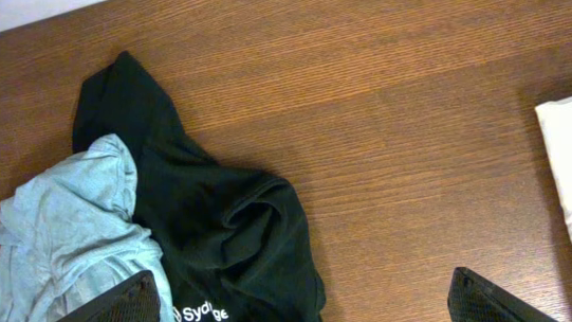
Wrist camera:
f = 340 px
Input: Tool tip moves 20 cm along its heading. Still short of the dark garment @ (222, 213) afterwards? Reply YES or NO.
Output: NO
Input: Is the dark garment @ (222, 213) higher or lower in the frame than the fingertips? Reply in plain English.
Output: The dark garment @ (222, 213) is higher in the frame.
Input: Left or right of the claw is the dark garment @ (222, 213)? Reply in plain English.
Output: To reach the dark garment @ (222, 213), the hand has to go left.
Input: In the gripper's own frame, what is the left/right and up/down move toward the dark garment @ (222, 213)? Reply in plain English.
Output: To center the dark garment @ (222, 213) on the tool axis, the gripper moves 7.1 cm to the left and 9.1 cm down.
